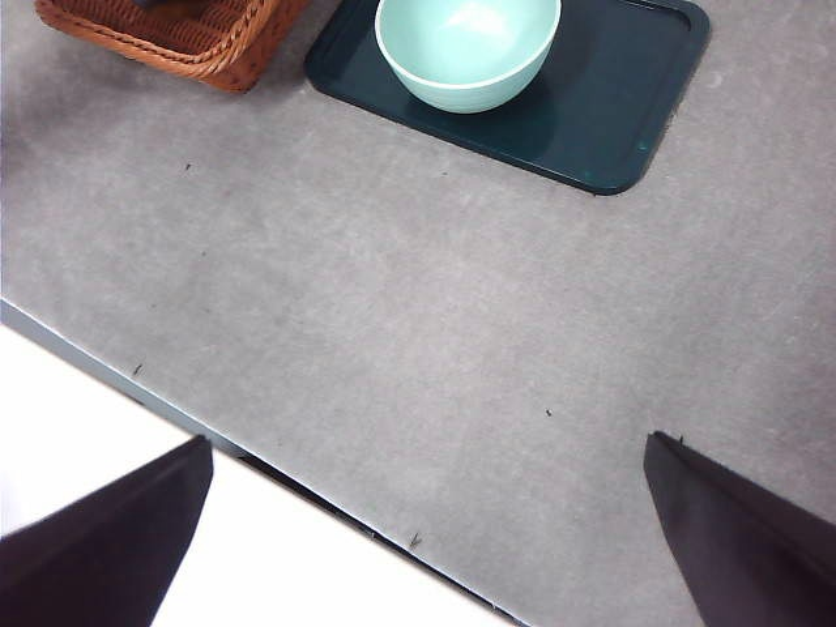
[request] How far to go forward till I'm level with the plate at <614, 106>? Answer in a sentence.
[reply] Measured along the approach axis, the fingertips are short of the plate at <614, 106> by 32.7 cm.
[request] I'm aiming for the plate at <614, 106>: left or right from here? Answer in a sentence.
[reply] The side of the gripper that the plate at <614, 106> is on is the right.
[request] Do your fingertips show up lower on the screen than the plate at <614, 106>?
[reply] Yes.
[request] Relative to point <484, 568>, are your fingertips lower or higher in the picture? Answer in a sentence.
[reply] The fingertips are higher in the picture.
